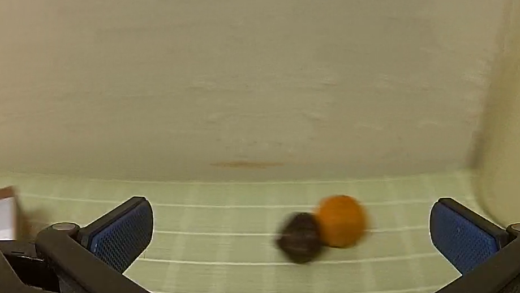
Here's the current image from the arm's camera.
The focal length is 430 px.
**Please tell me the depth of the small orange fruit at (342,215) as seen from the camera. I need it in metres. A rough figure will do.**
The distance from the camera to the small orange fruit at (342,215) is 0.32 m.

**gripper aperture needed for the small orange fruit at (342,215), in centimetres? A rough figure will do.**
The physical width of the small orange fruit at (342,215) comes out to 4 cm.

